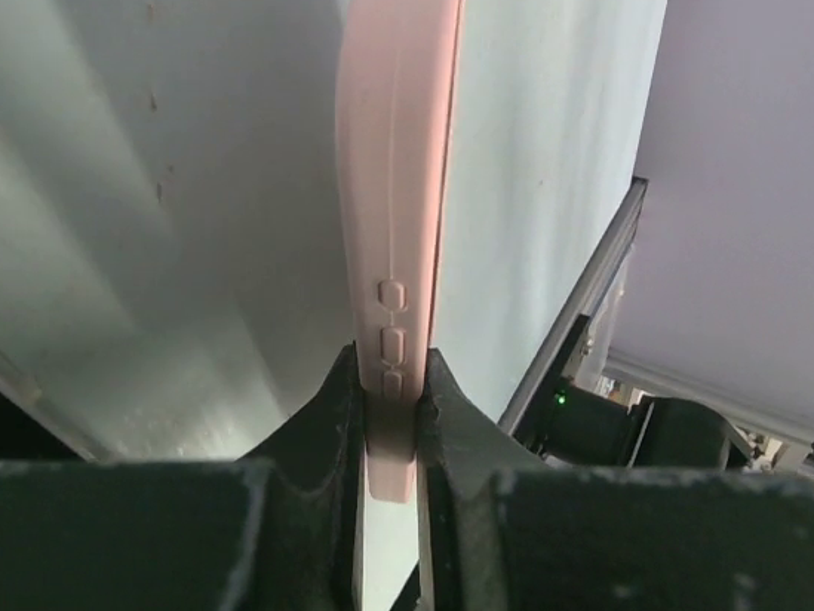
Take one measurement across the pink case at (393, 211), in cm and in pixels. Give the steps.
True size ≈ 1.3 cm
Edges: (341, 207), (440, 216)
Size in pixels = √((440 - 341)² + (216 - 207)²) = 99 px
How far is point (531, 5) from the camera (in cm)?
22.8
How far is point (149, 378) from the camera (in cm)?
11.9
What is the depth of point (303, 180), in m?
0.142
